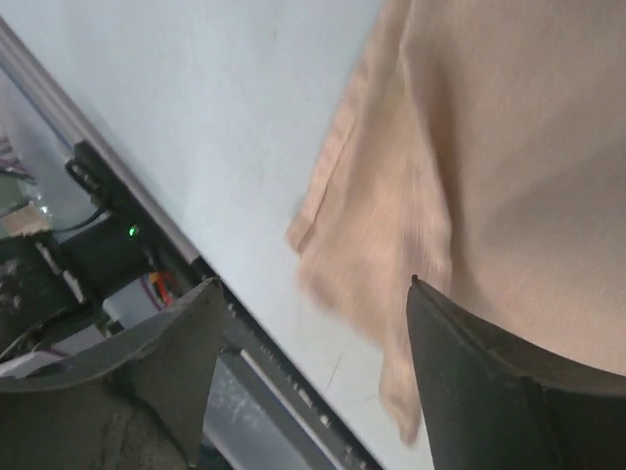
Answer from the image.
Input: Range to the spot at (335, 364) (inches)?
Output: Depth: 11.4 in.
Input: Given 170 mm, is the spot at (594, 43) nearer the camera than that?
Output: yes
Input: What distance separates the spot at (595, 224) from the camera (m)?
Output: It's about 0.120 m away.
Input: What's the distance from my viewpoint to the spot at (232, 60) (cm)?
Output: 19.3 cm or so.
